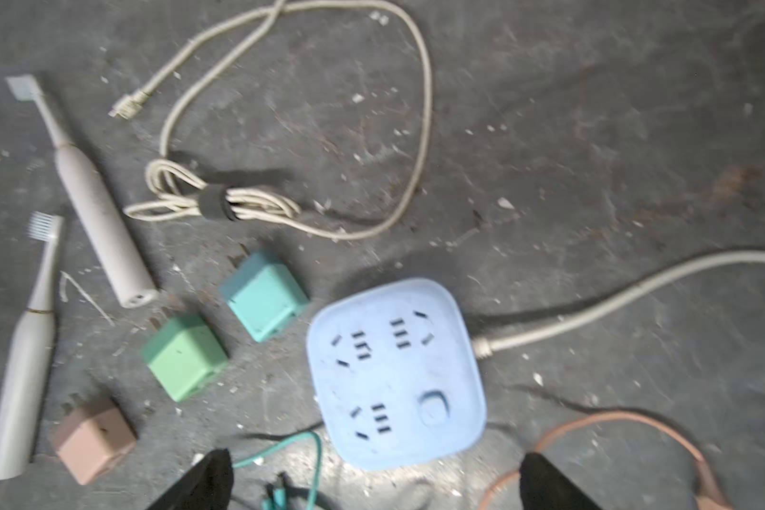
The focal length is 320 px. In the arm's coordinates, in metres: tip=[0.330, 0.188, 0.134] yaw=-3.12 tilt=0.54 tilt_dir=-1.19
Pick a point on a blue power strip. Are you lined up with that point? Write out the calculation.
Blue power strip: pixel (396, 373)
Where the gripper would land: (414, 383)
Offset right in the picture ≈ -0.011 m
Offset up in the picture ≈ 0.005 m
Picture right, in the arm's axes = (cos(yaw), sin(yaw)) = (cos(-3.12), sin(-3.12)) = (-1.000, -0.022)
Picture up, in the arm's axes = (-sin(yaw), cos(yaw)) = (0.022, -1.000)
Move = offset right · picture right + offset up · picture up = -0.011 · (-1.000, -0.022) + 0.005 · (0.022, -1.000) = (0.011, -0.005) m
Target = tip + move = (0.330, 0.188) + (0.011, -0.005) = (0.341, 0.183) m
Length of the move = √(0.011² + (-0.005)²) = 0.012 m
Lined up (within 0.02 m)? 0.012 < 0.02, so yes
